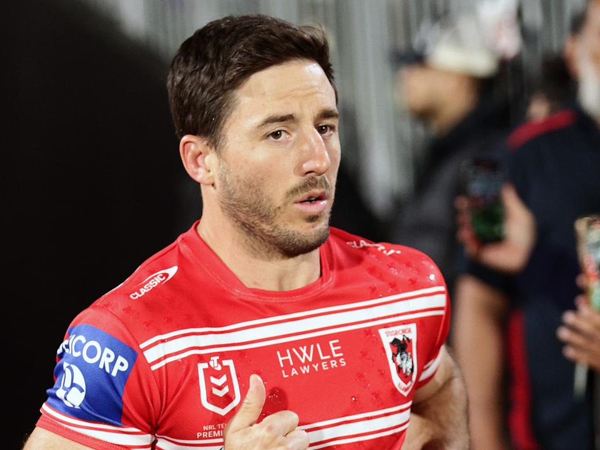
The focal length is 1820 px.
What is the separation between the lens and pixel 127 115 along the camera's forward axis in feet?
24.4

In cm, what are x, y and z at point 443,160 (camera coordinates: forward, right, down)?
(688, 54, -24)

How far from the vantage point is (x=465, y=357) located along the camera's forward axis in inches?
249

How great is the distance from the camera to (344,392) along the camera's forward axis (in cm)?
287

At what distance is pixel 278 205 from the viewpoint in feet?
9.14

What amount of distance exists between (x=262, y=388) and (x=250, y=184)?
1.22ft

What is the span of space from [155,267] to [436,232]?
3.83m

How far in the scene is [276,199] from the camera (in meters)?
2.78

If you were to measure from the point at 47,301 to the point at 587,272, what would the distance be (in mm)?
3008

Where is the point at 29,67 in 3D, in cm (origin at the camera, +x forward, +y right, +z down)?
(690, -102, -60)

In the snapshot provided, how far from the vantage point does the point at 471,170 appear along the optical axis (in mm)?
5572

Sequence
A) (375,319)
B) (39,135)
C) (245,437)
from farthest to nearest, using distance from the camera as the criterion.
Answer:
(39,135) → (375,319) → (245,437)

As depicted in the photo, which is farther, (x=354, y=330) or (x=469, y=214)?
(x=469, y=214)

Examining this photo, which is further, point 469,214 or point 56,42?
point 56,42

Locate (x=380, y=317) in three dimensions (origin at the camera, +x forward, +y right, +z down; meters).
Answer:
(3.03, 0.13, 0.15)

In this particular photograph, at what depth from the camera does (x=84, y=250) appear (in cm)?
717

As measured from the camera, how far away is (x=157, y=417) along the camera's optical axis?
262cm

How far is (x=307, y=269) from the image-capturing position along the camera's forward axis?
299 cm

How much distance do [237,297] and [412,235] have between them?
13.0ft

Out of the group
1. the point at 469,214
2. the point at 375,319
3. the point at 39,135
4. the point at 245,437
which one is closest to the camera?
the point at 245,437

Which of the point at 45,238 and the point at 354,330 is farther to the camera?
the point at 45,238

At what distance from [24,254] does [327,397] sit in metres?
4.21

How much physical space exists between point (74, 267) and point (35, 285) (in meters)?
0.22
